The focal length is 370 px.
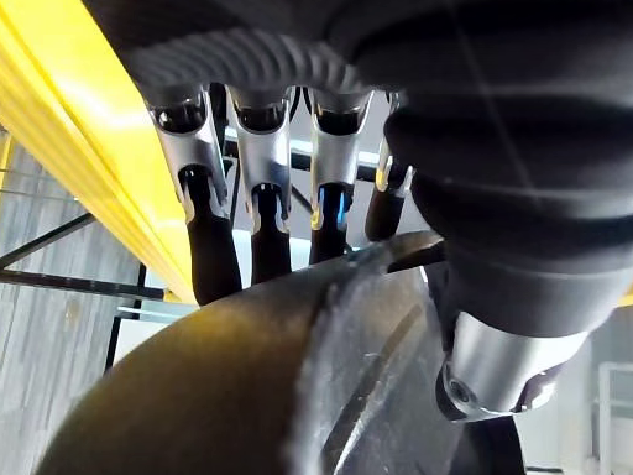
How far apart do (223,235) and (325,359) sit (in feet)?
0.21

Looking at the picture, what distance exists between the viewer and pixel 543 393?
4.33 inches

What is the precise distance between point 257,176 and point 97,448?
0.09 m

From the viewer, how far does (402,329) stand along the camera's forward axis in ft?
0.45

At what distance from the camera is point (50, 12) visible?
212 mm

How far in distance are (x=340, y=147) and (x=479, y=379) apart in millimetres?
92

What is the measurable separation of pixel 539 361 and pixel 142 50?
117 millimetres

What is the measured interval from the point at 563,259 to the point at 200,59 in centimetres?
7.9

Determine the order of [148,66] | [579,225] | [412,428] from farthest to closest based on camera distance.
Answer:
[412,428], [148,66], [579,225]

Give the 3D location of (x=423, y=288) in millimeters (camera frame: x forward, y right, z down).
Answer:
(149, 44, 21)

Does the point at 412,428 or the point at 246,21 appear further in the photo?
the point at 412,428

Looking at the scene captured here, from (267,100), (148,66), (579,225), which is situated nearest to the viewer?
(579,225)

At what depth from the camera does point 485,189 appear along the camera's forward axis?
63 mm

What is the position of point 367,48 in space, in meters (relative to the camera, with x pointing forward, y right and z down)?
(0.066, 0.009, -0.032)

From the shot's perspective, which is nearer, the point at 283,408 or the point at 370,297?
the point at 283,408

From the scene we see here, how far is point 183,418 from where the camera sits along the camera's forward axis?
8.0 cm

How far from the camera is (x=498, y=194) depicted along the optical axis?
0.205 ft

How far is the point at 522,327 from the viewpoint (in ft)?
0.27

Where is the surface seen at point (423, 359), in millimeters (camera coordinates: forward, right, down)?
(159, 47, 54)

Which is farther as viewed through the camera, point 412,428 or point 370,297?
point 412,428

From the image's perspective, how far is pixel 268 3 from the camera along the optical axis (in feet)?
0.21

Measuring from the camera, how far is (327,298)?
0.10m

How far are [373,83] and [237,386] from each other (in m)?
0.07
